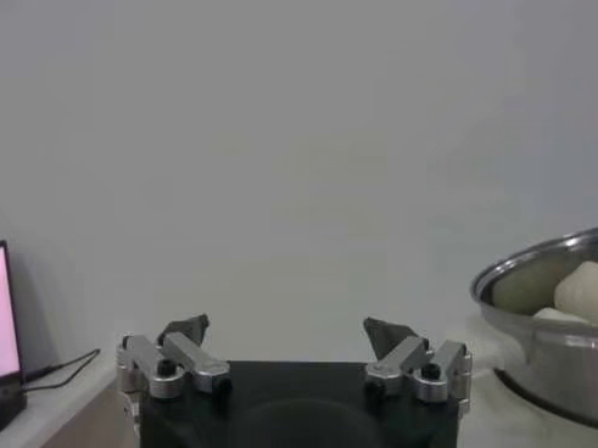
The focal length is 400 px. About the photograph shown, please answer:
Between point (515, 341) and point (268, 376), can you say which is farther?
point (515, 341)

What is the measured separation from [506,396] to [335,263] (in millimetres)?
349

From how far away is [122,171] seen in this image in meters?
0.669

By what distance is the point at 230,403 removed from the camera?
13.8 cm

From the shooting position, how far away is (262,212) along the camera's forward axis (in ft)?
2.185

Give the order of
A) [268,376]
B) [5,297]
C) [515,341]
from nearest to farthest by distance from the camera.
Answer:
[268,376]
[515,341]
[5,297]

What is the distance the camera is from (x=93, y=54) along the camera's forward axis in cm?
66.3

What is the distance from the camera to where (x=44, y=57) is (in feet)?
2.182

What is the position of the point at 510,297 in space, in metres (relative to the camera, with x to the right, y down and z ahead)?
(0.225, 0.078, 0.439)

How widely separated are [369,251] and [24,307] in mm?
614

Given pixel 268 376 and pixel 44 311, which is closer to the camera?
pixel 268 376

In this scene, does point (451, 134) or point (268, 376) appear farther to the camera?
point (451, 134)

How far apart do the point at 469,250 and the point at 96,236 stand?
0.625 m

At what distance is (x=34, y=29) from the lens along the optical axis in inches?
26.13

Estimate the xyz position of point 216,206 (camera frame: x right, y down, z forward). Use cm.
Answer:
(-14.0, -3.0, 66.8)

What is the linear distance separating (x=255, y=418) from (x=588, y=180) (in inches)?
27.85

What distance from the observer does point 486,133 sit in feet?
2.132

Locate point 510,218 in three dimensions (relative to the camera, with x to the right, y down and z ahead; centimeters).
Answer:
(33.4, -0.9, 65.5)

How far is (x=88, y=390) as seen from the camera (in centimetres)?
51.5

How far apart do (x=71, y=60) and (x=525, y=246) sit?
2.681 feet

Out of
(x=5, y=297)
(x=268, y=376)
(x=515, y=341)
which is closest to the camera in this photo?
(x=268, y=376)

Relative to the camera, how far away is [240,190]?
0.666 meters

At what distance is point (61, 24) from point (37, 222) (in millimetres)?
345
